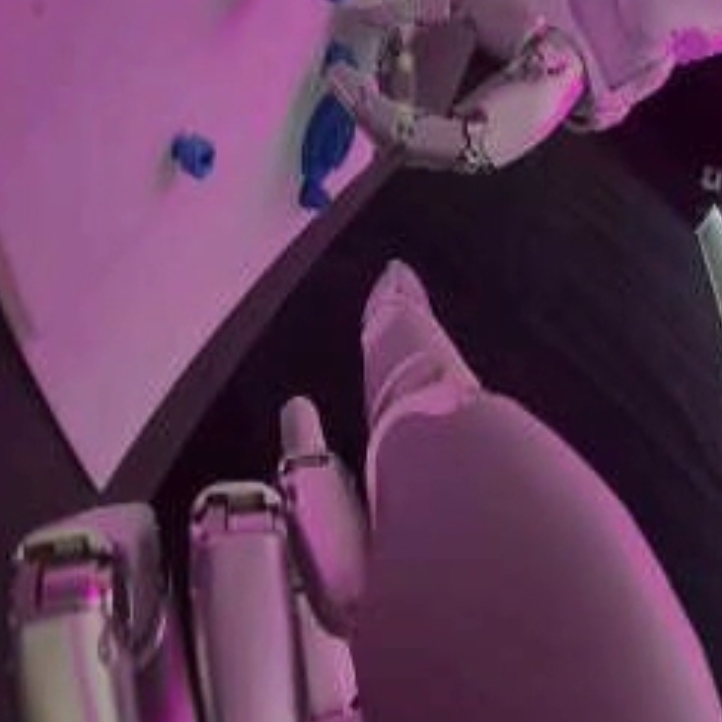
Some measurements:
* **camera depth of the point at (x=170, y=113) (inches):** 5.8
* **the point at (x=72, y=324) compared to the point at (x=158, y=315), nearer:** point at (x=72, y=324)
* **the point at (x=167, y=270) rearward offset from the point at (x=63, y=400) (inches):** 1.8
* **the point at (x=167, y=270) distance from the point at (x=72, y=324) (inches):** 2.5
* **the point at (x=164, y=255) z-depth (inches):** 7.6
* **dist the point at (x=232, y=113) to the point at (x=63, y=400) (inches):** 5.2
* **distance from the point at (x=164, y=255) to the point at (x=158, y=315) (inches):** 1.2
